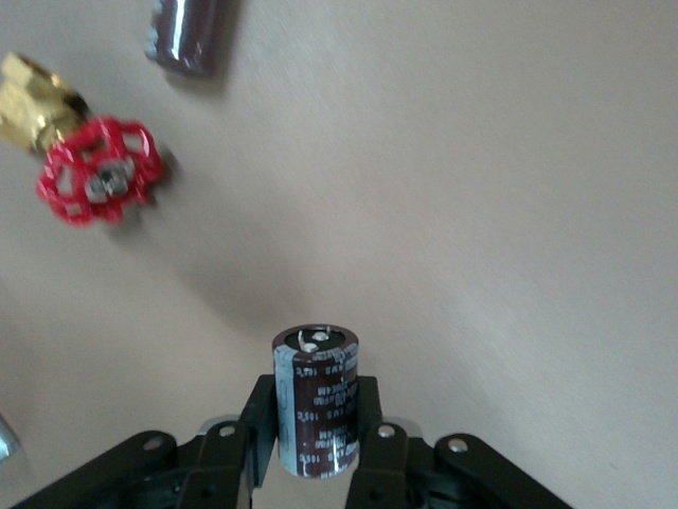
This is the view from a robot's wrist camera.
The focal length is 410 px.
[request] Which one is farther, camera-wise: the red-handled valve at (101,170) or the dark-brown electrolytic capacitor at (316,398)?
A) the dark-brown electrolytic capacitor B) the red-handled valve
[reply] B) the red-handled valve
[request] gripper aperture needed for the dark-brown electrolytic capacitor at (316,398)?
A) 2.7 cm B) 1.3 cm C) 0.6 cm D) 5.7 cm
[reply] A) 2.7 cm
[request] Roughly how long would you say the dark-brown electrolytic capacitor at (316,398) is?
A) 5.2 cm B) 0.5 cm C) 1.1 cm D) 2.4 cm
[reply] A) 5.2 cm
